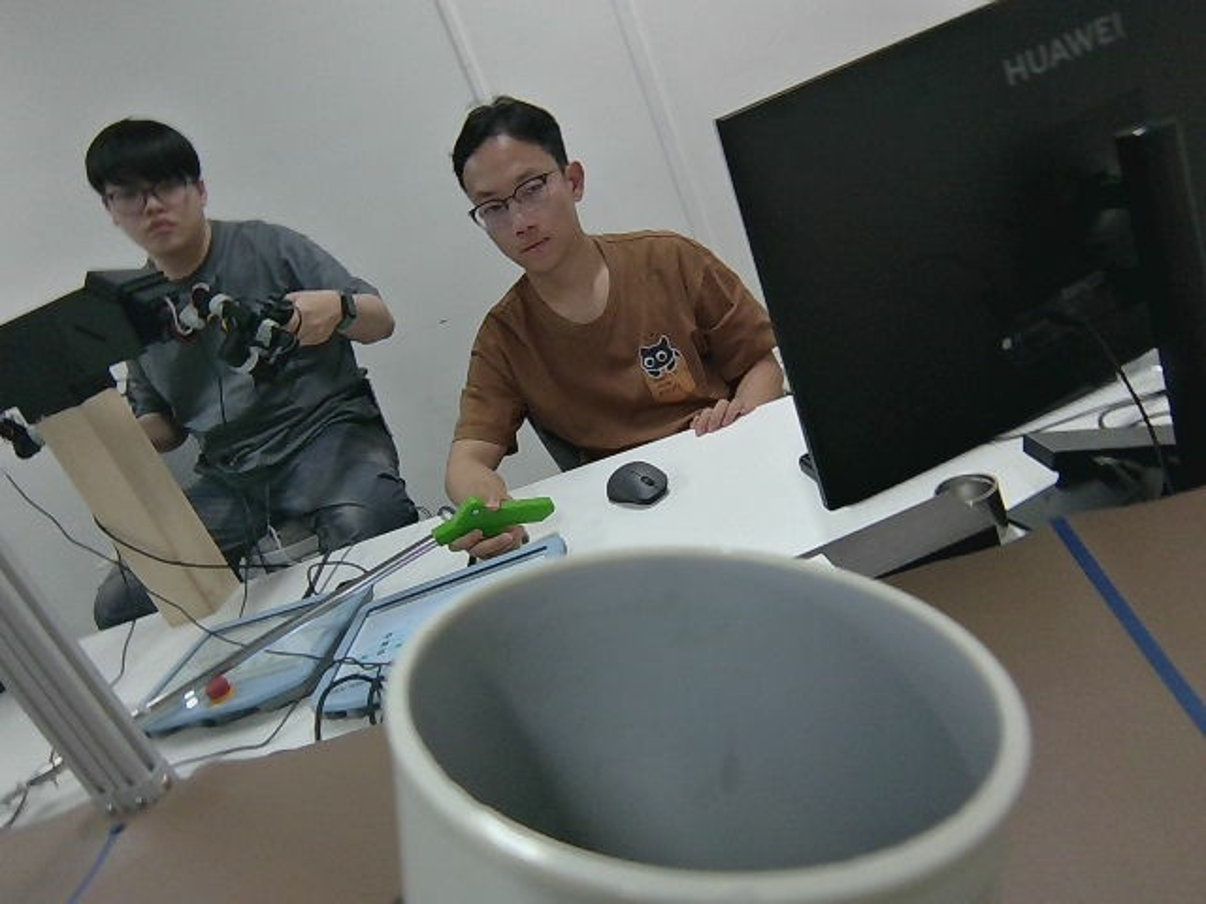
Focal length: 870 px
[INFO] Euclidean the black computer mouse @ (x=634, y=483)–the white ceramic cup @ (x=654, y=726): 104 cm
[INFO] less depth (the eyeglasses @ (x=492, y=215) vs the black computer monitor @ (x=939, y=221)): the black computer monitor
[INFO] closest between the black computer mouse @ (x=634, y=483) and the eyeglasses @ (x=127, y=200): the black computer mouse
